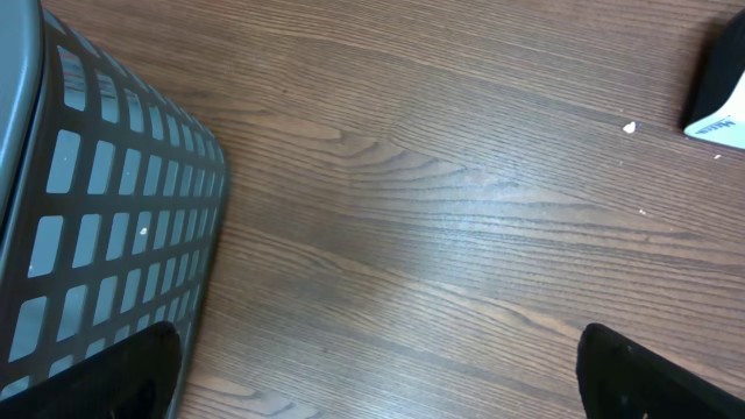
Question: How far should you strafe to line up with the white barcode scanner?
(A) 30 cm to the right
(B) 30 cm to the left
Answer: (A) 30 cm to the right

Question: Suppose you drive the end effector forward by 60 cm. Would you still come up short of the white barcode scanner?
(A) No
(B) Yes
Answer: (A) No

